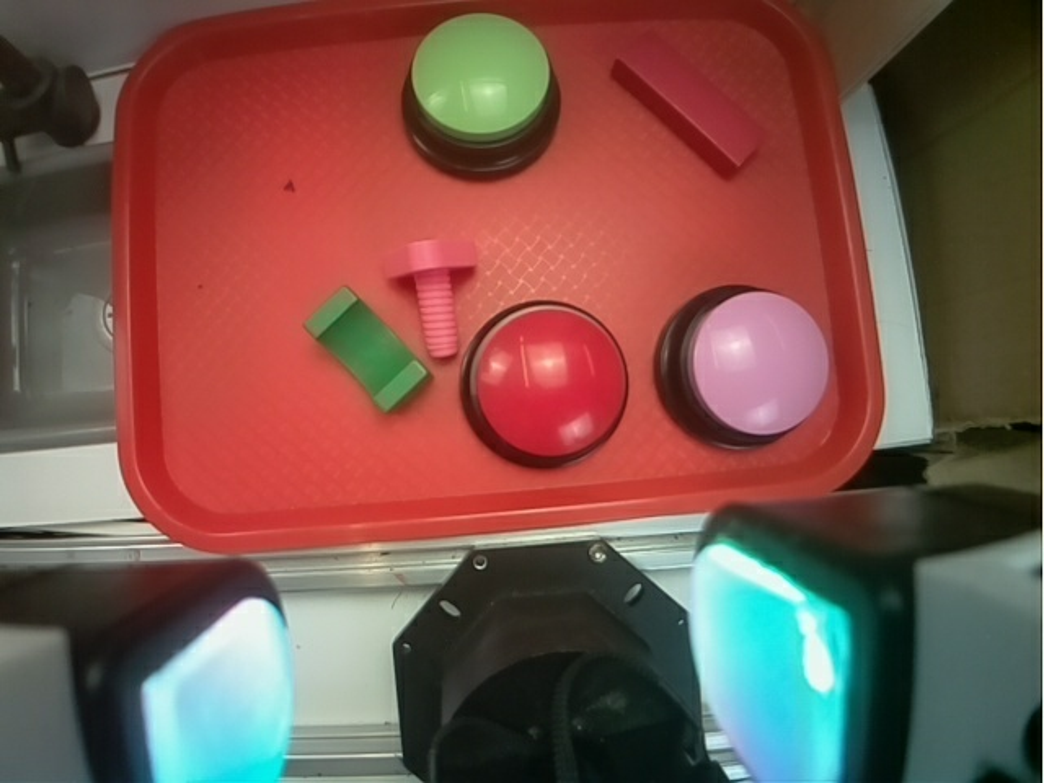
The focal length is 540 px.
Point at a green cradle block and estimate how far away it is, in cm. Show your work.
Pixel: (371, 346)
Endpoints: (326, 304), (410, 397)
Apparent span = √((410 − 326)² + (397 − 304)²) = 125 px
True span ≈ 6.4 cm
Depth = focal length × true span ÷ apparent span = 540 × 6.4 ÷ 125 = 27.6 cm
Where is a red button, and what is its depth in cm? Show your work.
Pixel: (547, 384)
Endpoints: (545, 302), (545, 467)
Apparent span = 467 − 302 = 165 px
True span ≈ 8.3 cm
Depth = focal length × true span ÷ apparent span = 540 × 8.3 ÷ 165 = 27.2 cm
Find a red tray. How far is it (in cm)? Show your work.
Pixel: (214, 214)
Endpoints: (114, 290), (859, 231)
Apparent span = √((859 − 114)² + (290 − 231)²) = 747 px
True span ≈ 42.0 cm
Depth = focal length × true span ÷ apparent span = 540 × 42.0 ÷ 747 = 30.4 cm
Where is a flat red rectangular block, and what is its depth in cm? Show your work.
Pixel: (685, 106)
Endpoints: (625, 45), (748, 157)
Apparent span = √((748 − 625)² + (157 − 45)²) = 166 px
True span ≈ 9.5 cm
Depth = focal length × true span ÷ apparent span = 540 × 9.5 ÷ 166 = 30.9 cm
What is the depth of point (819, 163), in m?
0.298
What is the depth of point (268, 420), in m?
0.298
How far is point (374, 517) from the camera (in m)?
0.284
